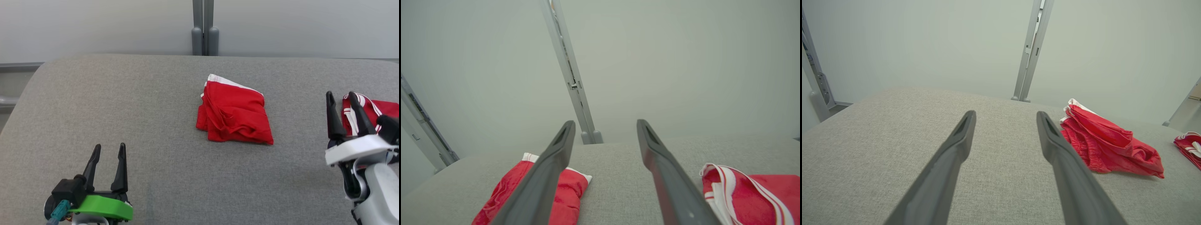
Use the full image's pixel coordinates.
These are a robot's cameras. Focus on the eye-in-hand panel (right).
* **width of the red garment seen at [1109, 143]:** 0.084 m
